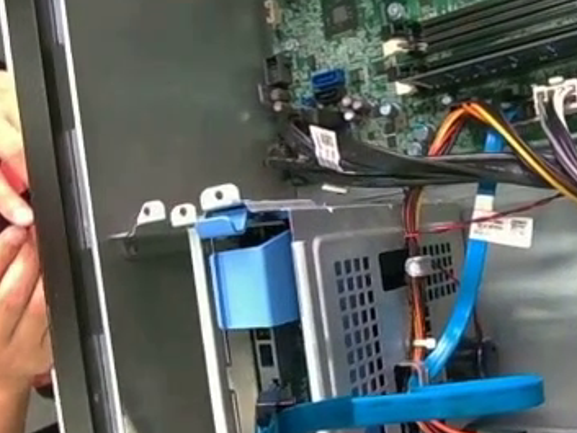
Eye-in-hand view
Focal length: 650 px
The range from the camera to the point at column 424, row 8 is 32 cm.
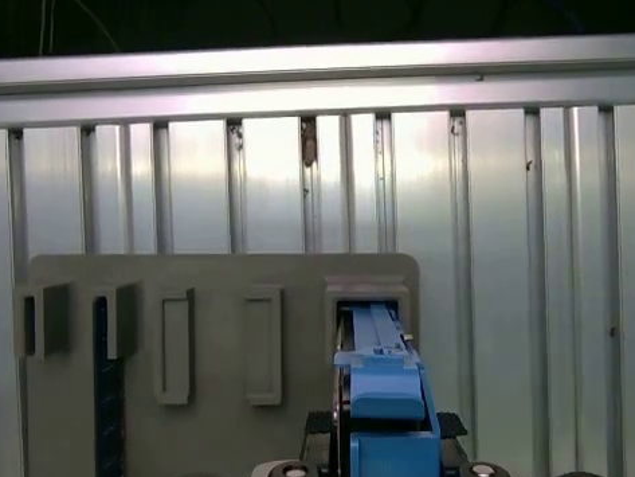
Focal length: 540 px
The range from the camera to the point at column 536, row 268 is 28 cm.
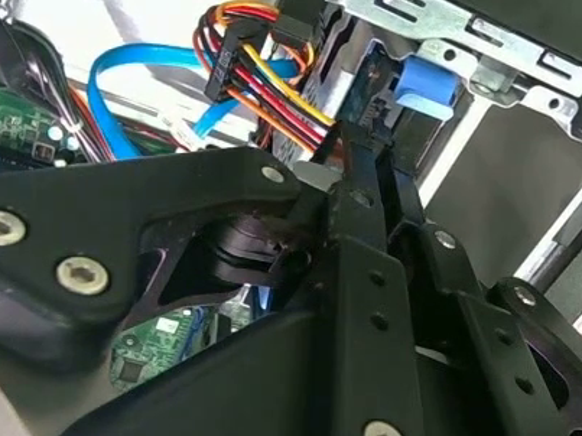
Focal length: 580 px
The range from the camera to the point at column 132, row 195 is 9 cm.
